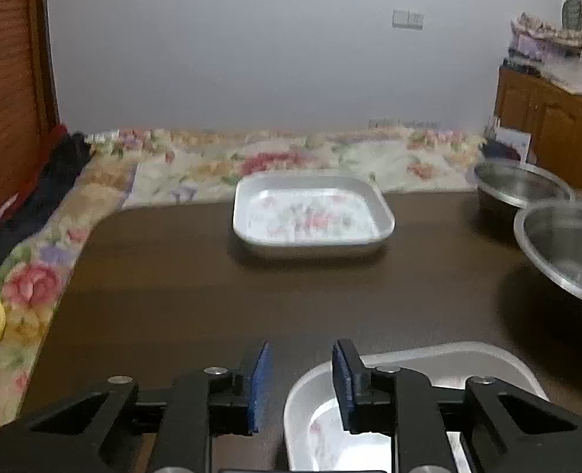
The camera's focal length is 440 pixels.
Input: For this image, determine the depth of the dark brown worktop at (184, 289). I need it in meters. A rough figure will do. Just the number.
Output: 0.33
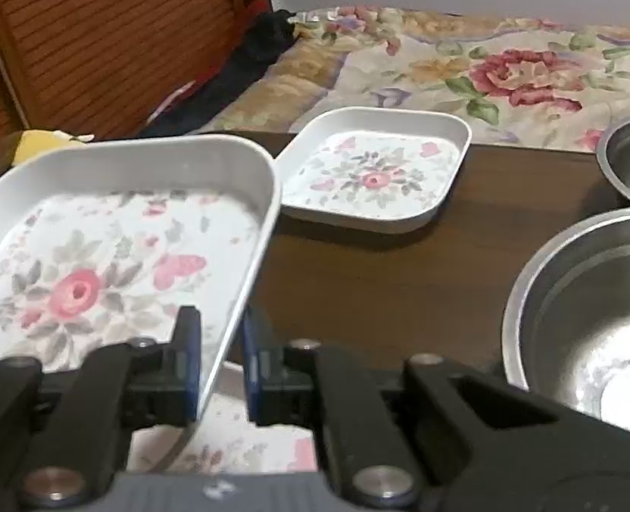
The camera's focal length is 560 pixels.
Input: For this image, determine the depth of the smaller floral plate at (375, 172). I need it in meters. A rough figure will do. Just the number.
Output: 0.42
